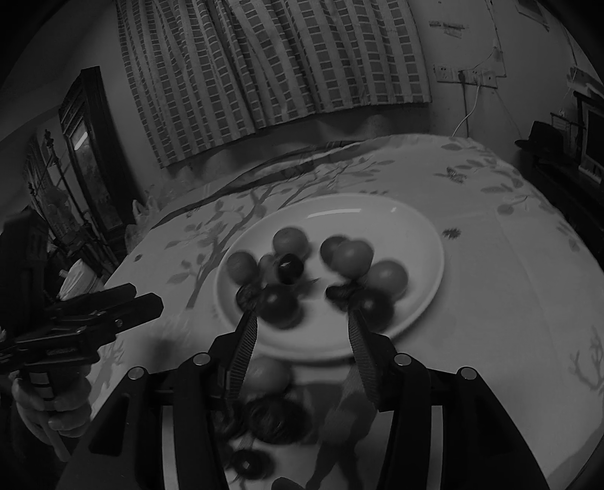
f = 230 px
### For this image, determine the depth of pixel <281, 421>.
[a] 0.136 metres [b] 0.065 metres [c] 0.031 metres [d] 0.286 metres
[a] 0.136 metres

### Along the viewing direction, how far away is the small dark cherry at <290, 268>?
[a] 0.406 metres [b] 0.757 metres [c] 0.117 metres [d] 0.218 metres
[d] 0.218 metres

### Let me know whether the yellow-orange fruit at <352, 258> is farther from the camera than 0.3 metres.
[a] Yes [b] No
[b] No

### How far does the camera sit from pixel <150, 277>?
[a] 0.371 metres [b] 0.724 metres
[a] 0.371 metres

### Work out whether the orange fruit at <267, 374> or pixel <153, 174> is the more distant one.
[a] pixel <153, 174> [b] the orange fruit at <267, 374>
[a] pixel <153, 174>

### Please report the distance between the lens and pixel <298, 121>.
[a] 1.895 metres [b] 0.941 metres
[b] 0.941 metres

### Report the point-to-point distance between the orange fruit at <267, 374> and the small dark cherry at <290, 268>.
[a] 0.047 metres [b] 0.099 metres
[b] 0.099 metres

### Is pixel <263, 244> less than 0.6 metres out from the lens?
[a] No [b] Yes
[b] Yes

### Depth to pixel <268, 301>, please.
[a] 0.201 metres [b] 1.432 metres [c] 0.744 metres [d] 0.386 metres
[a] 0.201 metres

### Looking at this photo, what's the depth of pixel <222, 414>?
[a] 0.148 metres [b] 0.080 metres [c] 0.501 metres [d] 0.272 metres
[a] 0.148 metres

